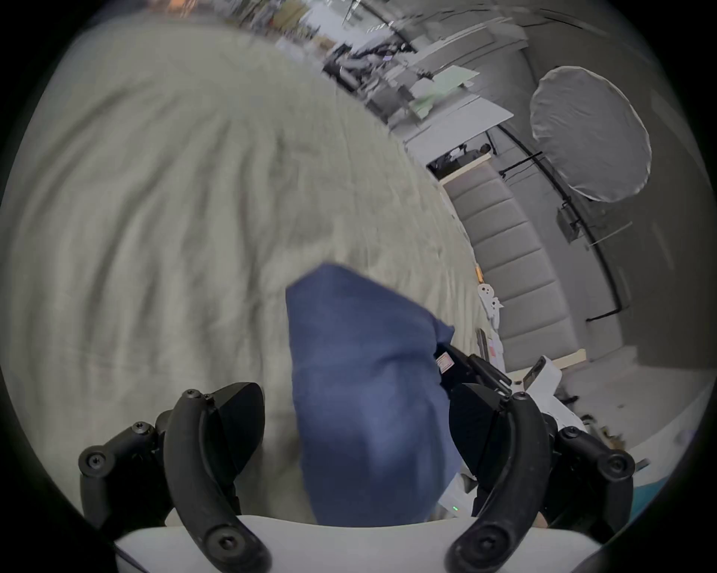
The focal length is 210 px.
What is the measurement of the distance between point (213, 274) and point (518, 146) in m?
9.477

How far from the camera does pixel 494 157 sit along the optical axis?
5981mm

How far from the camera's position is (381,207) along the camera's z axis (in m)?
0.309

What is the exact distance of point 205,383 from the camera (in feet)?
0.248

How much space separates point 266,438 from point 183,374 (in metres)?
0.055

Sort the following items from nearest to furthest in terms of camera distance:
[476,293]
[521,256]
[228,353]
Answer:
[228,353]
[476,293]
[521,256]

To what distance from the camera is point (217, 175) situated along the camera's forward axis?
0.118 m

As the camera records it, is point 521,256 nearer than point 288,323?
No

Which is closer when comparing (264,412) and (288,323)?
(264,412)

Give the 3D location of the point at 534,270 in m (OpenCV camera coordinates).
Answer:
(0.771, -0.075, 0.726)

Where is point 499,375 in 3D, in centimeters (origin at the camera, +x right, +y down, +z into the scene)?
(15.2, 9.5, 18.6)

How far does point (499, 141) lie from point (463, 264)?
9.380m

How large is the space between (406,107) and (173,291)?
440.4cm

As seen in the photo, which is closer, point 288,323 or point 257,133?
point 288,323

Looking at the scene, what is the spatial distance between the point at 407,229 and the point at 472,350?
1.000 feet

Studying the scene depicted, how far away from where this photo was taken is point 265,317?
0.116 m

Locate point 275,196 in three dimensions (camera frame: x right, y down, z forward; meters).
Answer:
(-0.068, -0.075, 0.156)

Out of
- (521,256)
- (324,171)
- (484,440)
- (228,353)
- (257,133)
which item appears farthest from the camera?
(521,256)

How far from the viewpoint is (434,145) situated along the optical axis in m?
2.443

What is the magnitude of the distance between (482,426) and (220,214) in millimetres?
180

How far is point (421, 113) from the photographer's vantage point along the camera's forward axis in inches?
105.55

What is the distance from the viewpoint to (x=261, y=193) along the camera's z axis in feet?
0.476

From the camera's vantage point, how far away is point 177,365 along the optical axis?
0.069m
